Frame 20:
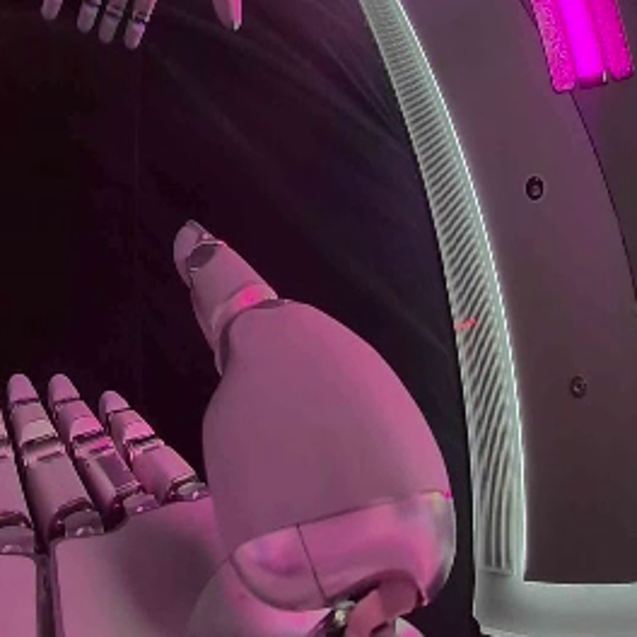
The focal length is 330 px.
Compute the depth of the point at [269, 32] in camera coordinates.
966 mm
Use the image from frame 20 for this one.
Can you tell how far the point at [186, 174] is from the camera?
595 mm
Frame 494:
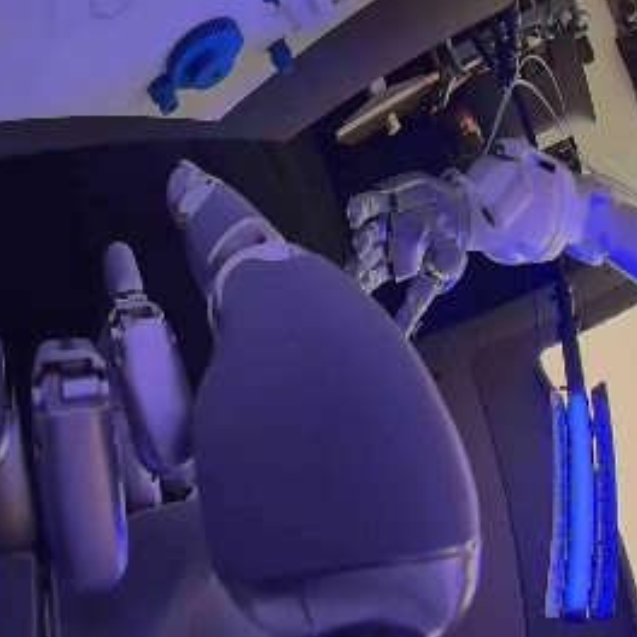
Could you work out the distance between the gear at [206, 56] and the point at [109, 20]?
82 mm
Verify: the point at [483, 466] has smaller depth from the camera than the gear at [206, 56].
no
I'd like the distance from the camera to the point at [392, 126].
2080 mm
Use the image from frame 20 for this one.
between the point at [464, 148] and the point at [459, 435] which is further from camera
the point at [464, 148]
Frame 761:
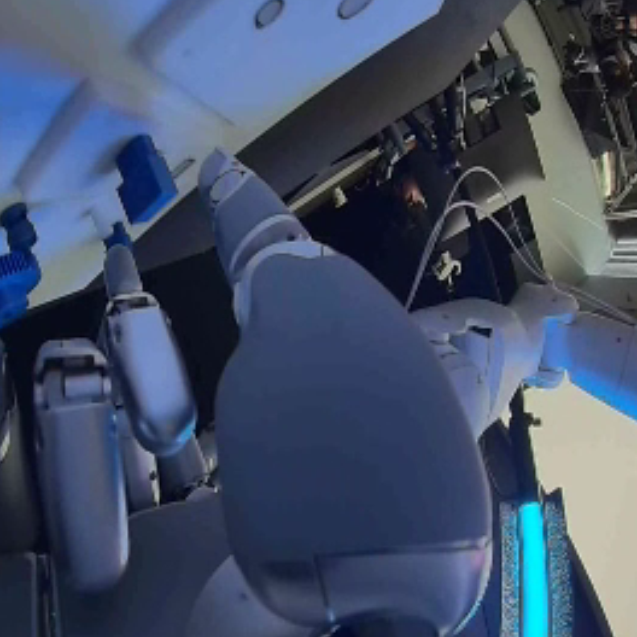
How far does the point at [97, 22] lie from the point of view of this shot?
59 mm
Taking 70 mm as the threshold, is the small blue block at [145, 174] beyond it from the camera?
yes
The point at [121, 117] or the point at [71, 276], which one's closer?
the point at [121, 117]
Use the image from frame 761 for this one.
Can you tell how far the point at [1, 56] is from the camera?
42 mm
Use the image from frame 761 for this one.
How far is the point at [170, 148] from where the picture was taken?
140 mm
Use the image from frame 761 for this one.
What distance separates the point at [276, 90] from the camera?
164 mm
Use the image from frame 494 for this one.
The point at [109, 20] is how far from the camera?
120 mm
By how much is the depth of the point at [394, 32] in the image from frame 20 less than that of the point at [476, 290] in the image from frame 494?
1987 mm
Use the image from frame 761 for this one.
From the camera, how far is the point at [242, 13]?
88 mm
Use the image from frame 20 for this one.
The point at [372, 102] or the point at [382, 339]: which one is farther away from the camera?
the point at [372, 102]
